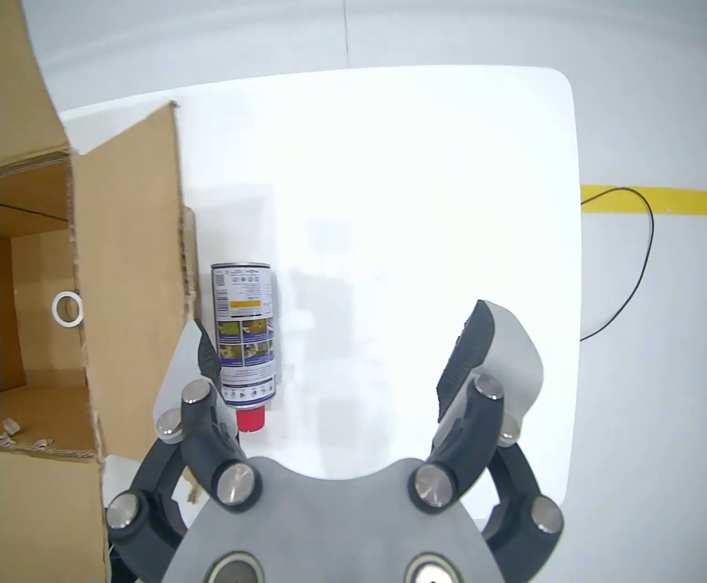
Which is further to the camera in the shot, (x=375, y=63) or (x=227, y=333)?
(x=375, y=63)

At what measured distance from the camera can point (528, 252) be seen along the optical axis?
0.329 metres

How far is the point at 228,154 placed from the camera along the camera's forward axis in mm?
337

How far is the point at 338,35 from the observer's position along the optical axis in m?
0.877

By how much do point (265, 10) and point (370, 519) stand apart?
1.366 m

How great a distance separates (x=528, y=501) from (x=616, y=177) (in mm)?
1328

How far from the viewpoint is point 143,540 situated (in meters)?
0.058

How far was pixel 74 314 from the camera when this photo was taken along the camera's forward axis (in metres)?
0.350

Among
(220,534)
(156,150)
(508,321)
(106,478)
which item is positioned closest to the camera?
(220,534)

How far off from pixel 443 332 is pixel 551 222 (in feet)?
0.643

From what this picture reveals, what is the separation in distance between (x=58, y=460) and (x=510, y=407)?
12.44 inches

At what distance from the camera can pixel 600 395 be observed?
91.9cm

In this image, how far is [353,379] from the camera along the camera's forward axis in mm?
346

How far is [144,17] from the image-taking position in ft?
2.904

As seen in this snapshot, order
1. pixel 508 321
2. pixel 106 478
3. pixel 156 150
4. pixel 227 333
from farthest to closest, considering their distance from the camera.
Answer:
pixel 106 478
pixel 227 333
pixel 156 150
pixel 508 321

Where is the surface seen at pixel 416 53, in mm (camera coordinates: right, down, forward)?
(242, -835, 890)

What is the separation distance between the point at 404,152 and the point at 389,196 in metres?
0.059

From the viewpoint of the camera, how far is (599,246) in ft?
2.960

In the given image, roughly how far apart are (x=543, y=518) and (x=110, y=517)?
0.346 ft

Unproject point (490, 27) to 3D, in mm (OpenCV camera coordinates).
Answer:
(522, -961, 883)

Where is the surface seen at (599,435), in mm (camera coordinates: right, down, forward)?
(931, 531, 925)

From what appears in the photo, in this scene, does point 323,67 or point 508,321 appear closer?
point 508,321

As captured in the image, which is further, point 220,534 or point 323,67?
point 323,67
